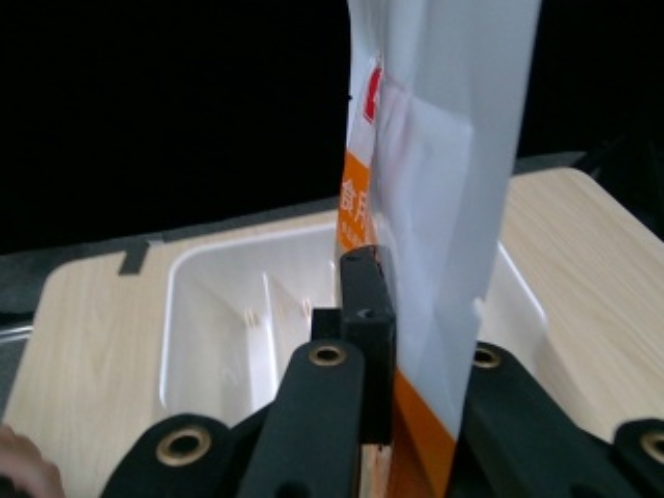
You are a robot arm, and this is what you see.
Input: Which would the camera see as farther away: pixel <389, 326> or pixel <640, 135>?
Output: Pixel <640, 135>.
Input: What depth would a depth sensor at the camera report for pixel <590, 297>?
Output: Approximately 0.393 m.
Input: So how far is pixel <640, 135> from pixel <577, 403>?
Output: Approximately 1.164 m.
